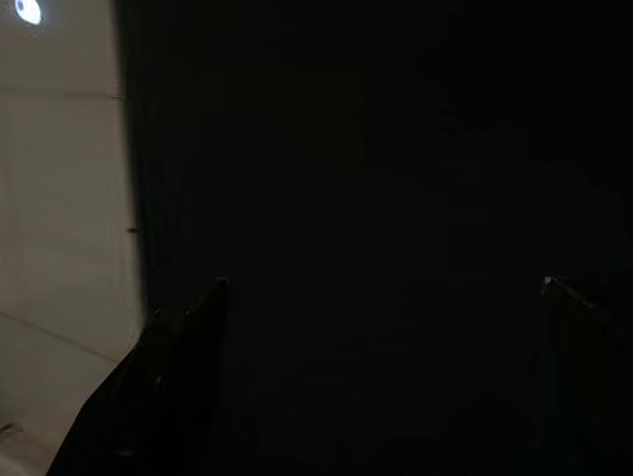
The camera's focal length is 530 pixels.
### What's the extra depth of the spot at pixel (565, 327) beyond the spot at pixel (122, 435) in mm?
24 mm

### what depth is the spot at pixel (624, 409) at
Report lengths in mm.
76 mm

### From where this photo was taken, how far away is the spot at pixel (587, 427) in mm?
86 mm

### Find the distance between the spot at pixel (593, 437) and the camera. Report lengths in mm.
84 mm

